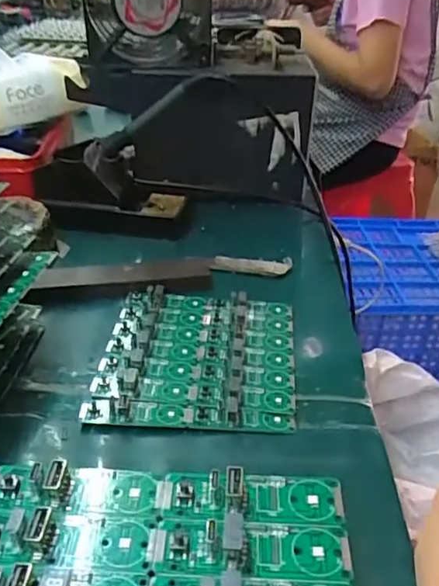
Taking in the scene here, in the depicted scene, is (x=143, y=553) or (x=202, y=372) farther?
(x=202, y=372)

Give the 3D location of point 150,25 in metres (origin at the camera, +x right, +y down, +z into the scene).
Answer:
(-0.064, -0.249, 0.538)

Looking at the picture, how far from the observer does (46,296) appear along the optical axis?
447 mm

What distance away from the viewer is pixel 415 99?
1.350 meters

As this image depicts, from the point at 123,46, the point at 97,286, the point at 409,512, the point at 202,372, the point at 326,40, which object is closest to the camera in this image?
the point at 202,372

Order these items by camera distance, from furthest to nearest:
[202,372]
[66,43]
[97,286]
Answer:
[66,43] → [97,286] → [202,372]

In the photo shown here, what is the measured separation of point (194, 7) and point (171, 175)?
0.522ft

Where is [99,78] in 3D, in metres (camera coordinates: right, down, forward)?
(-0.116, -0.206, 0.552)

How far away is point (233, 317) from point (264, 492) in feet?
0.752

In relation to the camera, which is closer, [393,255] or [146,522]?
[146,522]

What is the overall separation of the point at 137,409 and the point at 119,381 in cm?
2.4

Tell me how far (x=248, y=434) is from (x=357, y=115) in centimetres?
116.0

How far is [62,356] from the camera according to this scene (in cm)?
41.0

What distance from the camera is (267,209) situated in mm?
610

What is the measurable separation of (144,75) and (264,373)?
32.3cm

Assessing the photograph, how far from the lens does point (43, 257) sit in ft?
1.285

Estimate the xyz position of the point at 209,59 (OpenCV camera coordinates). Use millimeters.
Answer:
(-10, -231, 569)

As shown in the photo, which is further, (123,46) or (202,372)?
(123,46)

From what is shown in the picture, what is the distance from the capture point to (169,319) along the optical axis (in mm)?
447

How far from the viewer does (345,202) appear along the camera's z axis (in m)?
1.545

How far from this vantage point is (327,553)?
196 millimetres

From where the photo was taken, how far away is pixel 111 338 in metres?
0.422

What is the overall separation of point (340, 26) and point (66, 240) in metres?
1.093
